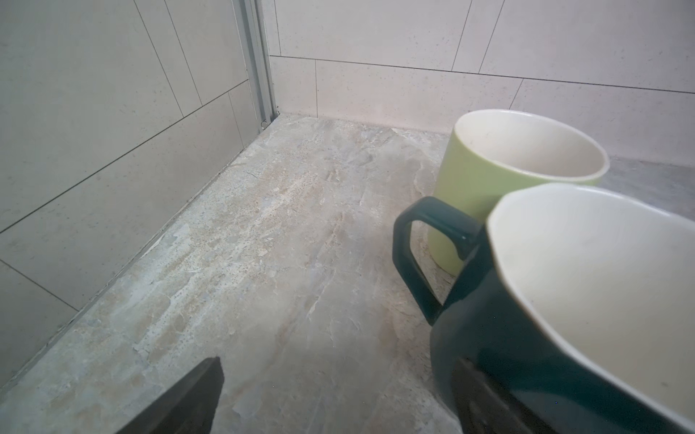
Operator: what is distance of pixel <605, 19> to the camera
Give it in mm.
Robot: Somewhere near 301 millimeters.
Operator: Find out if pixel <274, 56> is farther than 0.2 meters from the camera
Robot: Yes.
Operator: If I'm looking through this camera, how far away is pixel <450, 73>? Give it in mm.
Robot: 372 millimeters or so.
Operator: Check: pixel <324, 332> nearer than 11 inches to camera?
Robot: Yes.
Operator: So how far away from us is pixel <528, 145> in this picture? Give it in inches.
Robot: Roughly 6.7 inches.
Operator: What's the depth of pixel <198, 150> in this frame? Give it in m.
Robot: Looks like 0.318 meters.
